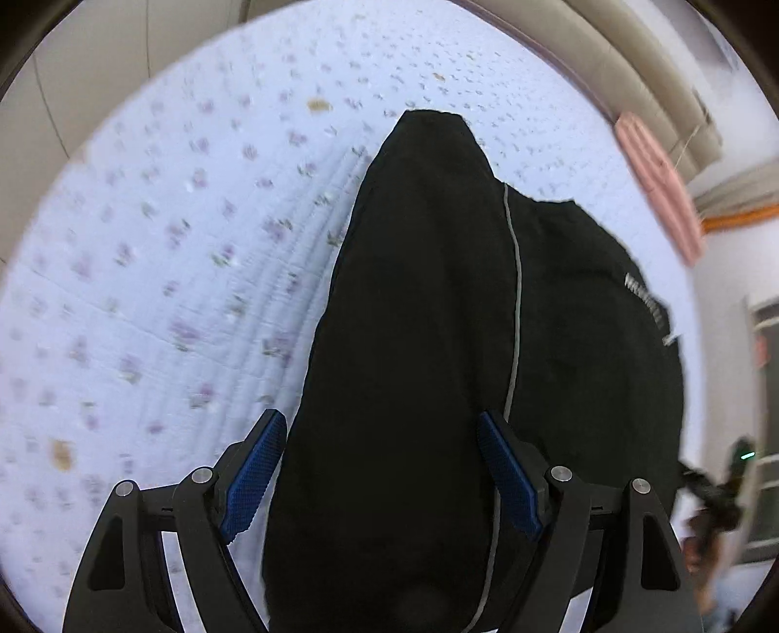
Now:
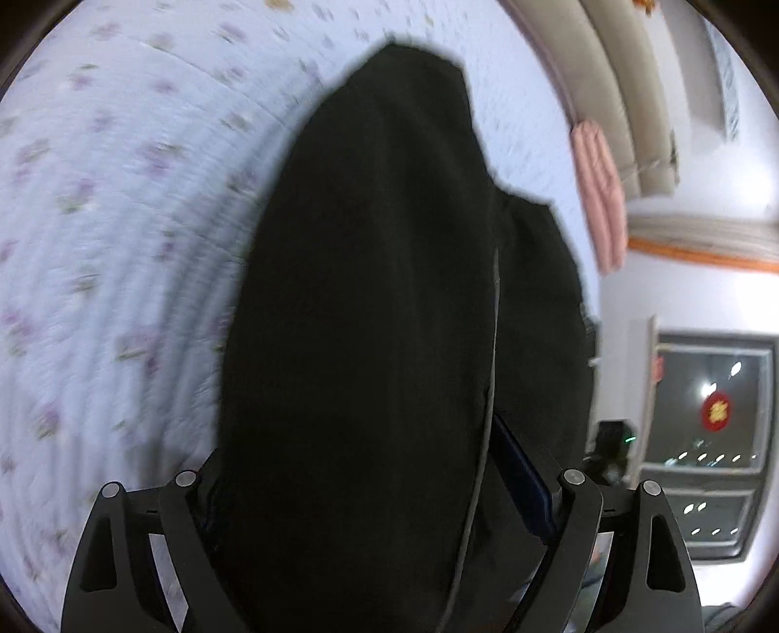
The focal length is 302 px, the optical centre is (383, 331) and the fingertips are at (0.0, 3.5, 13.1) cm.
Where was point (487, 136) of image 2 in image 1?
[524, 162]
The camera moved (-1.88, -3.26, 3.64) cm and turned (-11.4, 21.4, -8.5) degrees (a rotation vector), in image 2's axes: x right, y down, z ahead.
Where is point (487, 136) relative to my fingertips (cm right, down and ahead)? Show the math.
Same point in image 1: (524, 162)
Lens distortion: too large to triangulate
Depth ≈ 23.4 cm
Right of the camera ≈ 10.1 cm
Down from the camera ≈ -19.0 cm
From the fingertips = (right, down, depth) - fingertips = (10.1, -19.0, 23.4) - (0.0, 3.5, 13.1) = (10.1, -22.5, 10.3) cm
Is that point where the fingertips would close? no
